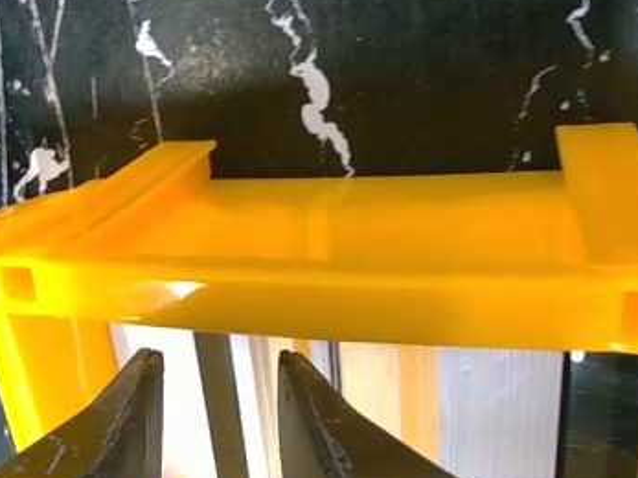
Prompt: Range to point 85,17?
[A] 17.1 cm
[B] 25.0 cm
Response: A

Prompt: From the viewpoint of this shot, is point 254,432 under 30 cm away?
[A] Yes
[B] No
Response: A

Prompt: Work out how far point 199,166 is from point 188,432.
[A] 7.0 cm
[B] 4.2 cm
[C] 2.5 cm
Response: A

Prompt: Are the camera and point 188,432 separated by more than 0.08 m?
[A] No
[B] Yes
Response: B

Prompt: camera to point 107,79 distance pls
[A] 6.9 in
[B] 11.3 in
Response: A

